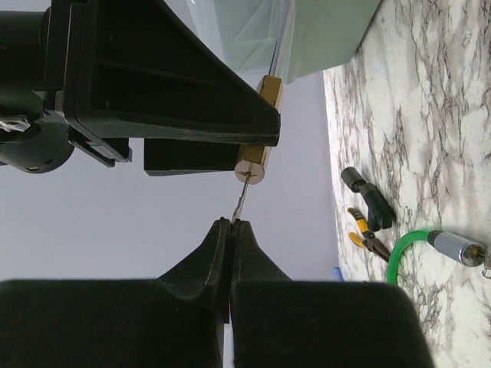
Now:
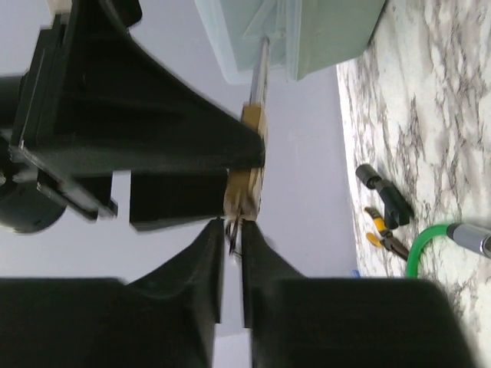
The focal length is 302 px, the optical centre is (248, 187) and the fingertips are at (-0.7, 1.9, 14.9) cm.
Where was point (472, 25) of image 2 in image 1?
[458, 47]
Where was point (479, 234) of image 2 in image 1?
[458, 243]
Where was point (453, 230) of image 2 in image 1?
[433, 237]
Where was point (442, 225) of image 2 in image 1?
[423, 230]
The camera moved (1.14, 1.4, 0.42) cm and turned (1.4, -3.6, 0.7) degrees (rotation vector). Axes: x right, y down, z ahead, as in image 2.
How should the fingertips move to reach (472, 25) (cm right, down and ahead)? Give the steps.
Match in image 1: (458, 47)
Lens distortion: small
Without the rotation = (458, 47) rotated by (-1.4, 3.6, -0.7) degrees = (483, 47)
Shift in y = 47 − 25 = 22 px
Pixels from centre = 47 − 187 = -140 px
Depth = (focal length × move down − pixels from centre × move ahead) ÷ shift = (302 × 1.4 − (-140) × 0.42) ÷ 22 = (422.8 − (-58.8)) ÷ 22 = 481.6 ÷ 22 = 21.9 cm
Right of the camera ≈ 16.5 cm
Down from the camera ≈ -11.9 cm
Offset = (right, down, depth) − fingertips = (16.5, -11.9, 21.9) − (-0.7, 1.9, 14.9) = (17.2, -13.8, 7.0) cm
Between the fingers? no
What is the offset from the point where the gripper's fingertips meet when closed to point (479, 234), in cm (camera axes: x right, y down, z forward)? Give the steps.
Match in image 1: (458, 243)
Lens distortion: small
Without the rotation = (458, 243) rotated by (-1.4, 3.6, -0.7) degrees = (489, 251)
Shift in y = 251 − 234 = 17 px
Pixels from centre = 251 − 187 = 64 px
Depth = (focal length × move down − pixels from centre × move ahead) ÷ shift = (302 × 1.4 − 64 × 0.42) ÷ 17 = (422.8 − 26.88) ÷ 17 = 395.92 ÷ 17 = 23.3 cm
Right of the camera ≈ 18.2 cm
Down from the camera ≈ 3.7 cm
Offset = (right, down, depth) − fingertips = (18.2, 3.7, 23.3) − (-0.7, 1.9, 14.9) = (18.9, 1.8, 8.4) cm
Between the fingers? no
